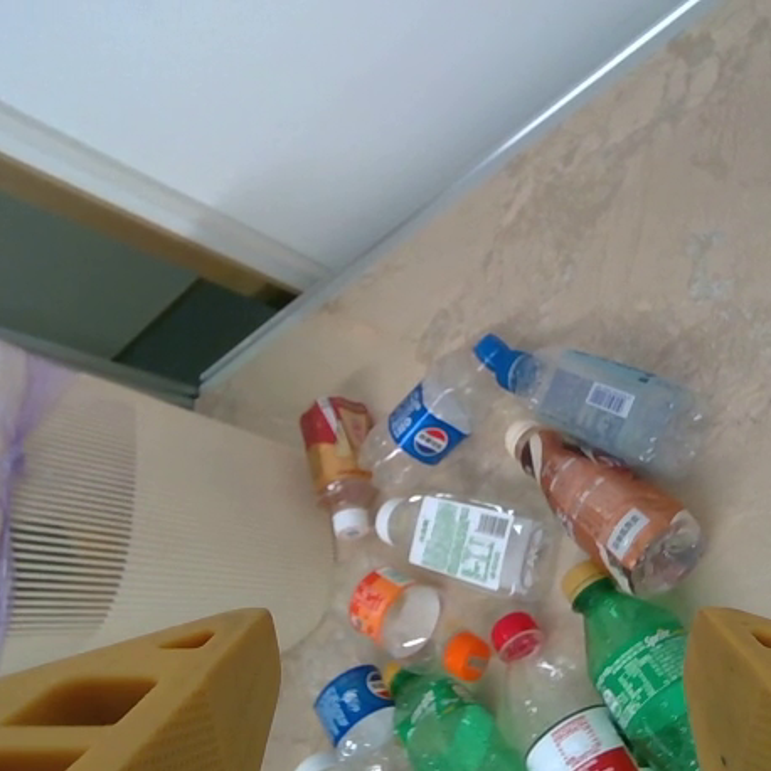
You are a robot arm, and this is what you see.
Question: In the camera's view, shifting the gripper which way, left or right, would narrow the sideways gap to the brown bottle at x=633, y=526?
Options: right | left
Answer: right

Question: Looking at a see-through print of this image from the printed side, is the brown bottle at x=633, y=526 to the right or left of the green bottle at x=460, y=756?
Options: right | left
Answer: right

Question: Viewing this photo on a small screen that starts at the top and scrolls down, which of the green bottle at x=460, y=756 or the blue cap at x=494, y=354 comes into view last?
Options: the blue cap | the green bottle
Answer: the green bottle

